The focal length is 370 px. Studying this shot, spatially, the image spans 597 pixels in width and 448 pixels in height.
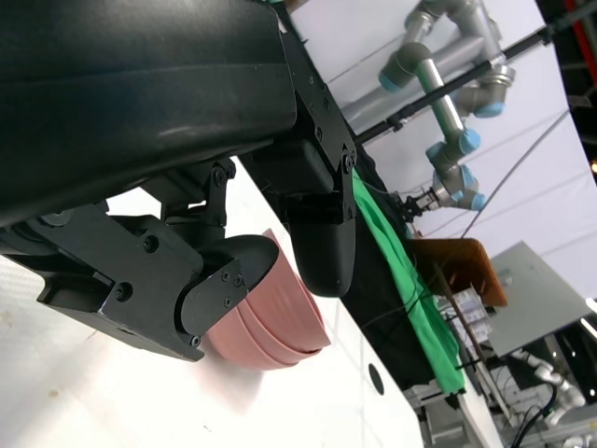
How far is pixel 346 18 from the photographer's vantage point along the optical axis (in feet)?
6.991

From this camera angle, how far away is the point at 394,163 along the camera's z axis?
95.06 inches

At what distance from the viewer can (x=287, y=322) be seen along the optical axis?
0.290m

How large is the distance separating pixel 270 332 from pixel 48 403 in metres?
0.148

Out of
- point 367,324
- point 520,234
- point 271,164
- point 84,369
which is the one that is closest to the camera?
point 271,164

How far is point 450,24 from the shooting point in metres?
2.052

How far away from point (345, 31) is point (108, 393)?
2.317m

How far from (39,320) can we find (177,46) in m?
0.213

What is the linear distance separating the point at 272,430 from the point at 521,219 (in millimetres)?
2233

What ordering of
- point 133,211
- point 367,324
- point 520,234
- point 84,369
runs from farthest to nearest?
1. point 520,234
2. point 367,324
3. point 133,211
4. point 84,369

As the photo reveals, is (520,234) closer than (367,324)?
No

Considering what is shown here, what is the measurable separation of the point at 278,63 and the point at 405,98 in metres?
2.119

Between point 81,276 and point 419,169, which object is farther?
point 419,169

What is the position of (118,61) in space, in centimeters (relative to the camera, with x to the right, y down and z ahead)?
(-2.9, -2.6, 5.7)

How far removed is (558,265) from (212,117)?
2.653 meters

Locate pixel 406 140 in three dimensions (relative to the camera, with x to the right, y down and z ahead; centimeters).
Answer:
(65.9, -53.6, 236.9)

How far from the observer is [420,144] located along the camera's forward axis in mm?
2362

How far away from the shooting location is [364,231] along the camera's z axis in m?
0.957

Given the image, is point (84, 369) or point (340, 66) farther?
point (340, 66)

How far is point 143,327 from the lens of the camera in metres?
0.089

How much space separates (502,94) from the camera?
1.720 metres

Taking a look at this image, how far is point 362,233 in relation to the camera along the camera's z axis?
3.142 feet

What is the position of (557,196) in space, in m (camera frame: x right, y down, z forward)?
(1.446, -0.157, 2.087)
